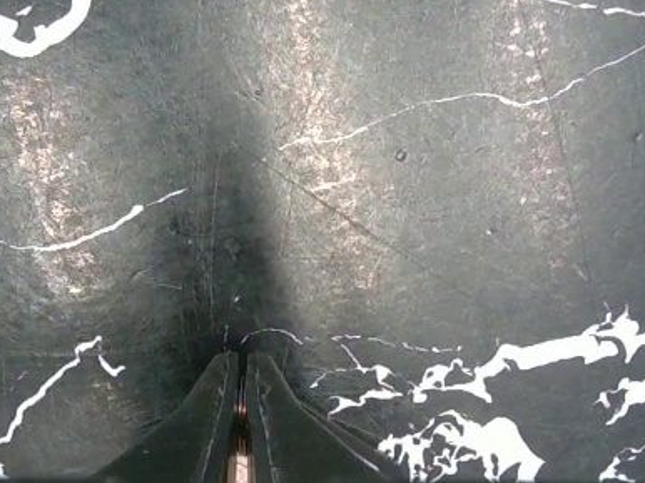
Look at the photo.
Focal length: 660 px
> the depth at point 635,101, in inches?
6.1 inches.
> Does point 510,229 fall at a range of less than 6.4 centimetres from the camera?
No.
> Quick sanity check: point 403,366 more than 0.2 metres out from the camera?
No.
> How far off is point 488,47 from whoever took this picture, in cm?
14.9 centimetres.
